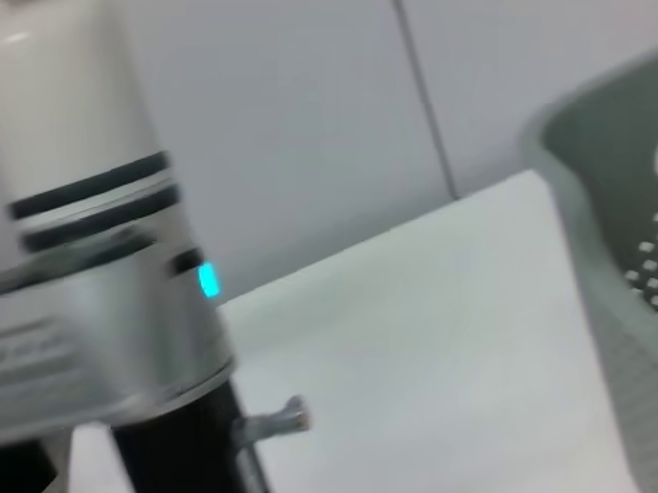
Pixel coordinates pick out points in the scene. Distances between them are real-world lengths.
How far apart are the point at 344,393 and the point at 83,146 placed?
0.322 metres

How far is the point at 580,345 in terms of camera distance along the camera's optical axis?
1.762 feet

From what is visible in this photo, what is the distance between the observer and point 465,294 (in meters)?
0.629

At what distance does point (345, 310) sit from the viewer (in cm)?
66.9

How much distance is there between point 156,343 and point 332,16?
0.475m

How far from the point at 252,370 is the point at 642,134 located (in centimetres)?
34.6

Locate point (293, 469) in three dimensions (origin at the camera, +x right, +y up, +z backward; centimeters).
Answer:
(-2.2, -13.6, -53.3)

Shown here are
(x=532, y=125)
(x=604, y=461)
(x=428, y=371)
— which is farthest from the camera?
(x=428, y=371)

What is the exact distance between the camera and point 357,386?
580 mm

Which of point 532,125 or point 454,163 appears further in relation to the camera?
point 454,163

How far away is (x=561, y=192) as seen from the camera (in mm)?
323

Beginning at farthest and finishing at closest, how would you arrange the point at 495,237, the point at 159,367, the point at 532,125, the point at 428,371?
the point at 495,237 → the point at 428,371 → the point at 532,125 → the point at 159,367

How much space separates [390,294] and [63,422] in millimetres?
402

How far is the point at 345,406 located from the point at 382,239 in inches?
8.32

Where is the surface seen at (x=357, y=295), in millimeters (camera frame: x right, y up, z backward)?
(22, -38, -679)

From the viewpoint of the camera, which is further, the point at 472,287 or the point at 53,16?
the point at 472,287

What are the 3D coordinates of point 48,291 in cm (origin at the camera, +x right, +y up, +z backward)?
(-8.7, -1.4, -27.2)

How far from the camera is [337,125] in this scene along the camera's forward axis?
74.5 centimetres

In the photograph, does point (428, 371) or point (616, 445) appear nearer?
point (616, 445)

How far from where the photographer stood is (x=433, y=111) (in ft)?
2.478

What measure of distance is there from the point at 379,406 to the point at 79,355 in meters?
0.306

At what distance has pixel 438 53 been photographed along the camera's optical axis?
2.407 feet

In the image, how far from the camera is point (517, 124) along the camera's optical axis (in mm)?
774
